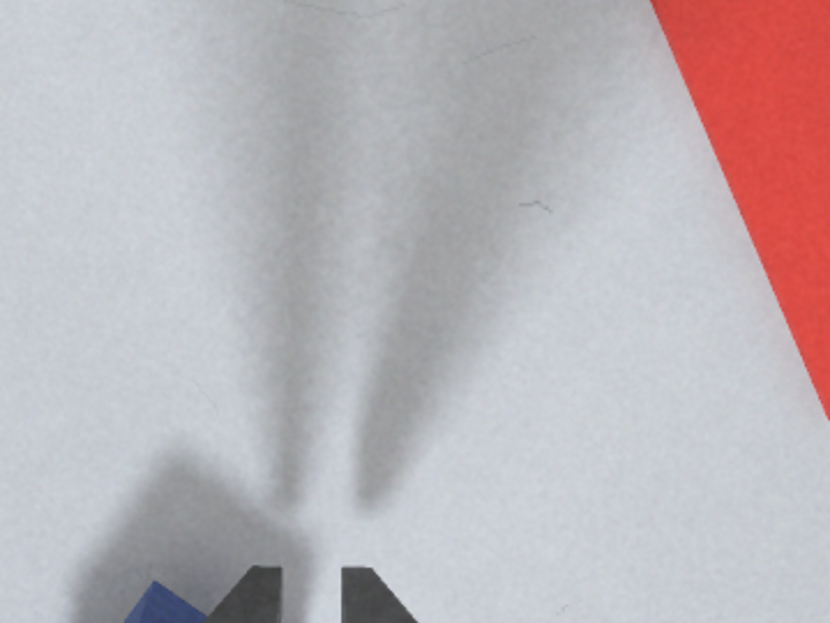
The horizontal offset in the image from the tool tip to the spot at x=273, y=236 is 0.6 cm left.
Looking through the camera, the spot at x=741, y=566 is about 15.9 cm away.
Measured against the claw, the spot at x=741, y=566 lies right.
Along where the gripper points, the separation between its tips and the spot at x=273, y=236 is 1.5 cm.
